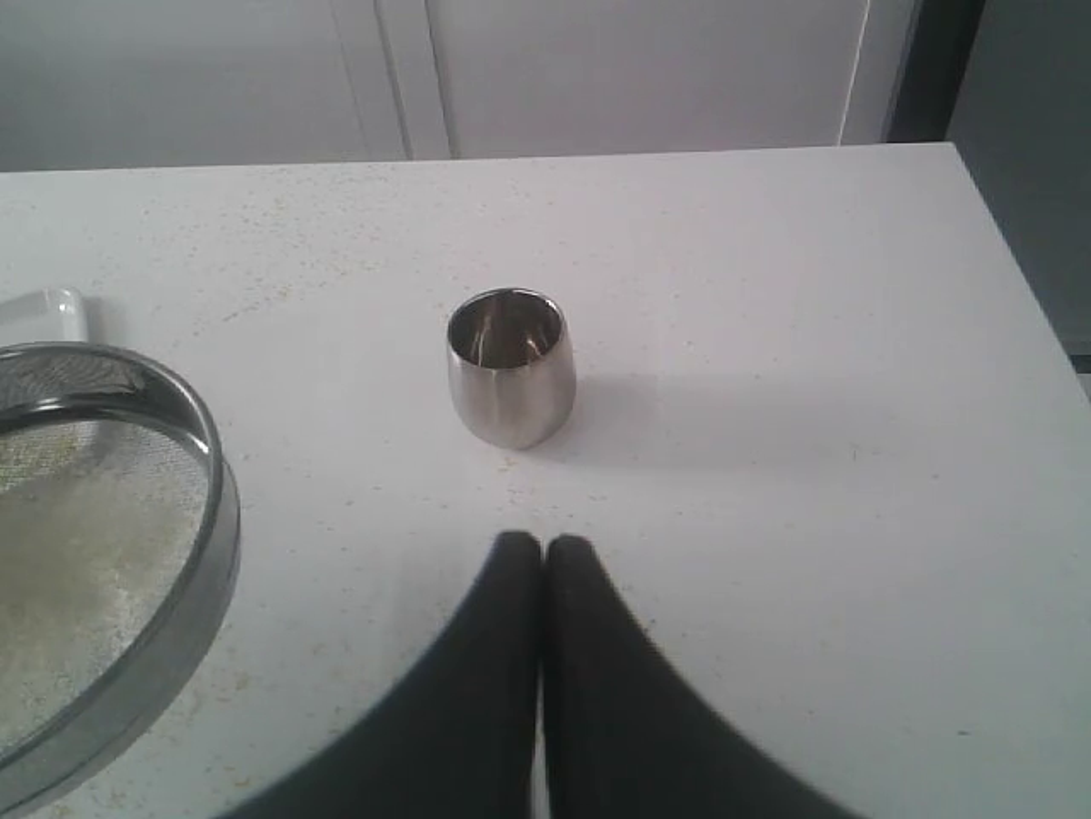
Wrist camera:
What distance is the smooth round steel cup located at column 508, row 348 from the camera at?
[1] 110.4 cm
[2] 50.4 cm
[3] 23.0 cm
[2]
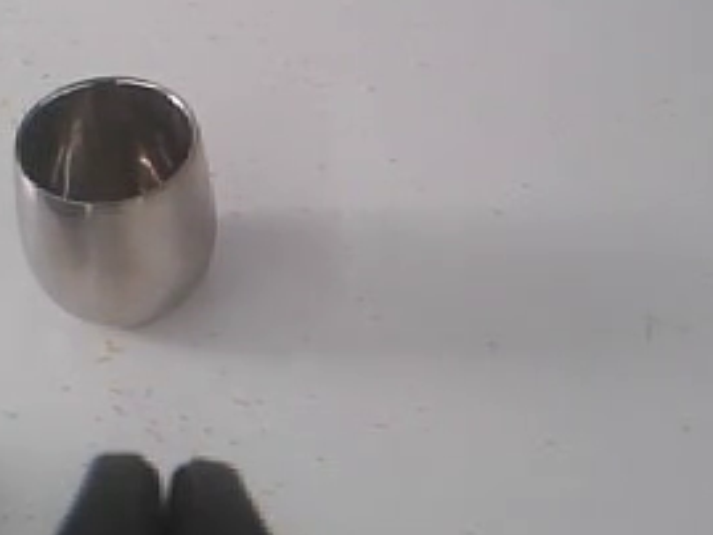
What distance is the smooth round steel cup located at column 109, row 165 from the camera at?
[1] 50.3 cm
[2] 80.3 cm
[1]
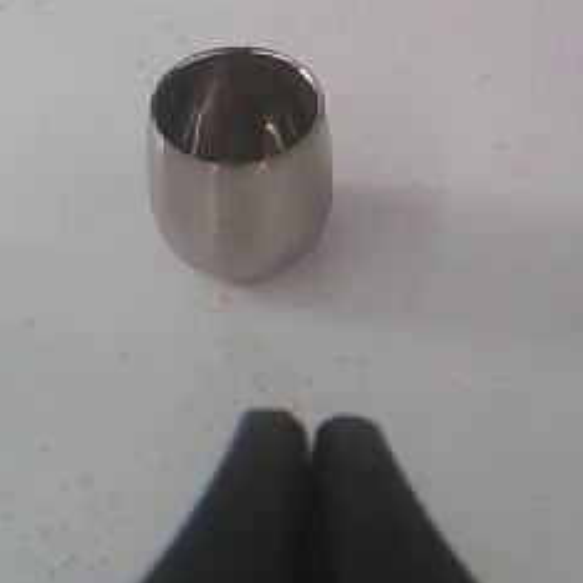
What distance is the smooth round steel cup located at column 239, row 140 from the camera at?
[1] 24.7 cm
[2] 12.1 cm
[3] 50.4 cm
[3]
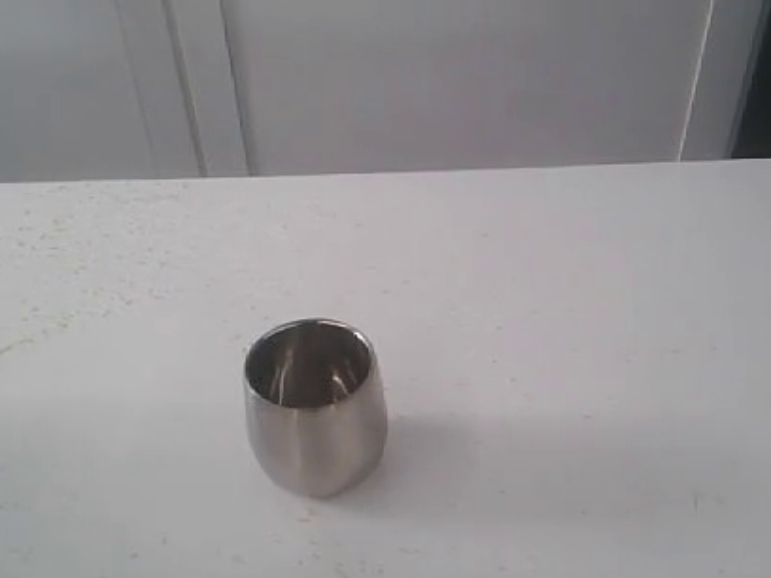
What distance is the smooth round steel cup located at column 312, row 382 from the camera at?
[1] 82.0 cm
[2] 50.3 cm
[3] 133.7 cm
[2]
